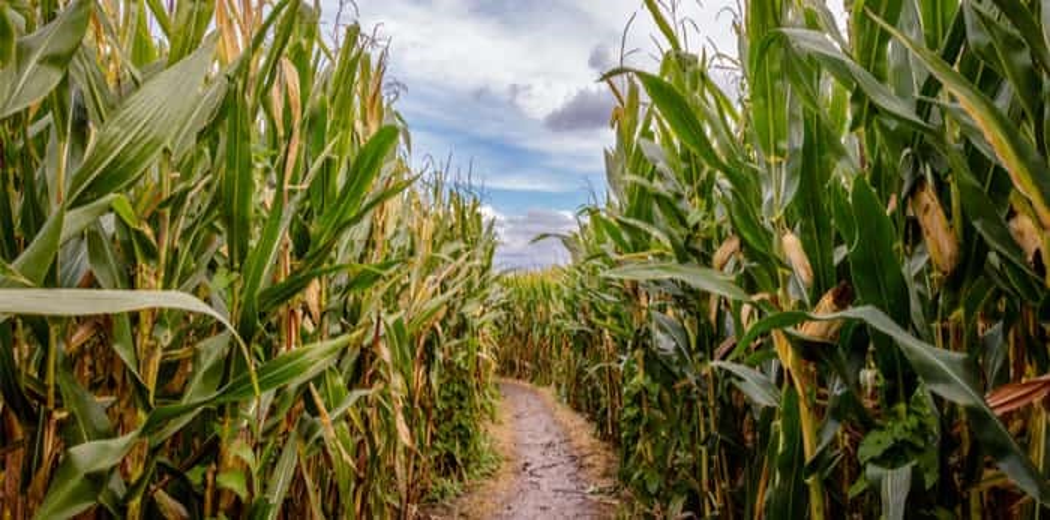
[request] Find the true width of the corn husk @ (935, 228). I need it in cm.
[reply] Around 6.4 centimeters, I'd say.
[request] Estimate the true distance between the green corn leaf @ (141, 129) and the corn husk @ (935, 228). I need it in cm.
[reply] ~179.3 centimeters
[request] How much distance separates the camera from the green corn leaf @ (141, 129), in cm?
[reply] 144.2 centimeters, roughly.
